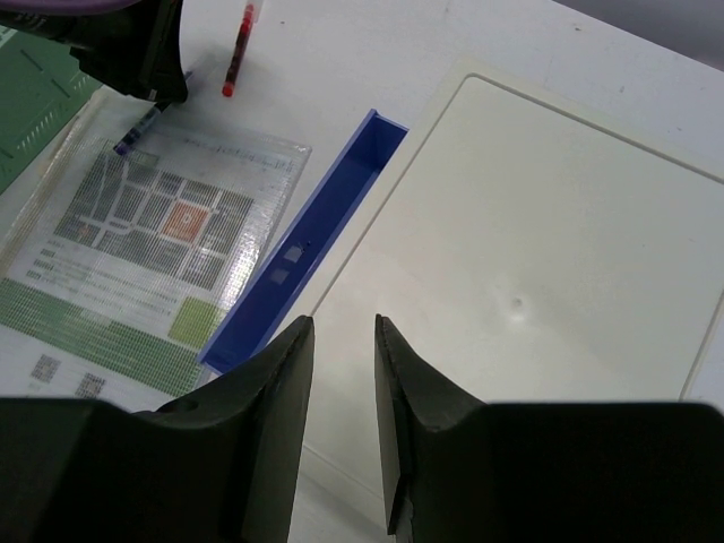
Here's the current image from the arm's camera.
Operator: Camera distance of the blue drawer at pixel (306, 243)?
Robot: 34.2 cm from the camera.
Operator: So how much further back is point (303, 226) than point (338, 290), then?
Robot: Just about 11.8 cm.
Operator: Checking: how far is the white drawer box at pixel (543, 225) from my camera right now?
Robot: 21.1 cm or so.
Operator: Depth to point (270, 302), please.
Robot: 33.6 cm from the camera.
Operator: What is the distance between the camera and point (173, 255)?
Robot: It's 39.2 cm away.
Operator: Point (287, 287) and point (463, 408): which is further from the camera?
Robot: That's point (287, 287).
